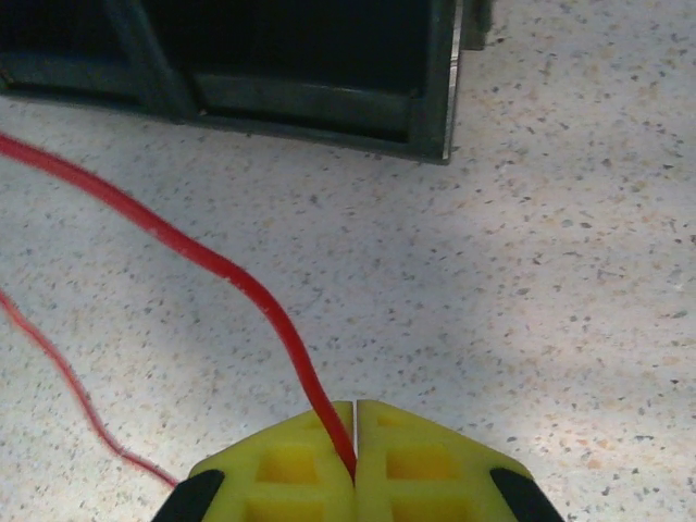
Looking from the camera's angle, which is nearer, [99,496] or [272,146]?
[272,146]

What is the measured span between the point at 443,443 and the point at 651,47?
16.9 centimetres

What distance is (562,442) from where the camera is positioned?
0.535 ft

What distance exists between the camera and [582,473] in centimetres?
16.1

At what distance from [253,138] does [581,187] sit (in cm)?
14.7

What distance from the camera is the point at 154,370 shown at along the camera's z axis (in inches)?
8.87

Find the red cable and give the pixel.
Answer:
(219,268)

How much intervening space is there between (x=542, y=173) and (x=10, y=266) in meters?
0.30

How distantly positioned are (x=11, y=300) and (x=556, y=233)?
0.31 metres

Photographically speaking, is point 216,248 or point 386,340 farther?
point 216,248

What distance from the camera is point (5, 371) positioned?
261 mm

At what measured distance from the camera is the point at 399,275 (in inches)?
7.27

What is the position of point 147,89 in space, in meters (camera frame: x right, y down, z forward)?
(-0.085, -0.074, 0.177)

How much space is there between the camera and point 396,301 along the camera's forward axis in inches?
7.28

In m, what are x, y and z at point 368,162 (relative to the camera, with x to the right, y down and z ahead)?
(0.008, -0.046, 0.190)

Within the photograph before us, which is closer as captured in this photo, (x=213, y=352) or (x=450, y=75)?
(x=450, y=75)

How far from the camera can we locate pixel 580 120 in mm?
163

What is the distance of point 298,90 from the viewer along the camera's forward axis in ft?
0.51
